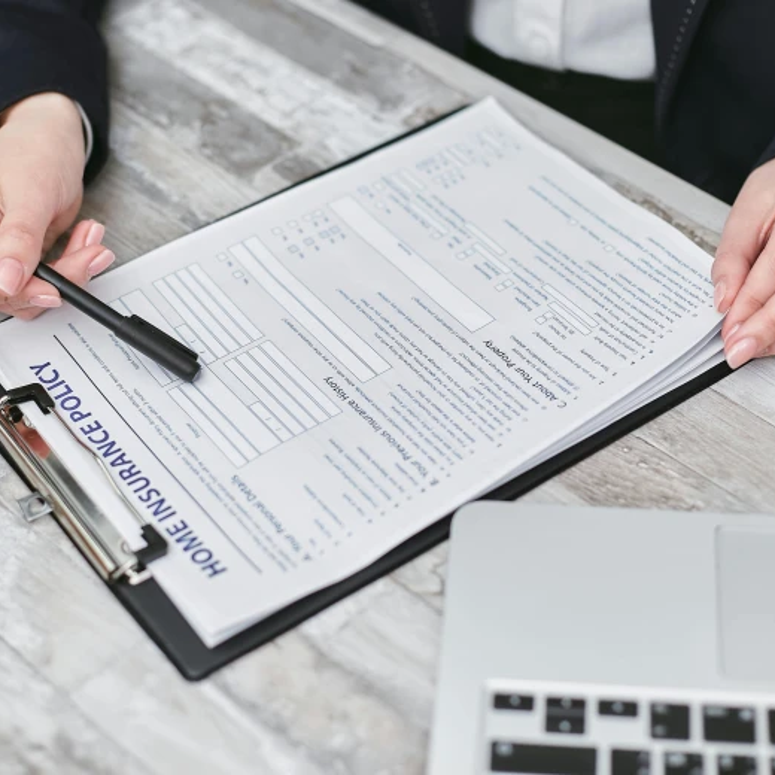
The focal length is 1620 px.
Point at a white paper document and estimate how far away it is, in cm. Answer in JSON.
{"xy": [364, 356], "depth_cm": 71.0}
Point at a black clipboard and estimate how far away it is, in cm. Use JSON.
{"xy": [286, 619], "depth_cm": 62.7}
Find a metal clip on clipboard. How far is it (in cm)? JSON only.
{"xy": [69, 492], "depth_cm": 65.8}
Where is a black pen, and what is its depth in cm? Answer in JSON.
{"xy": [72, 291], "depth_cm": 71.6}
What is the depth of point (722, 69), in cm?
91.9
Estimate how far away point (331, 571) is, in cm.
63.3
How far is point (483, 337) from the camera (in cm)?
71.7
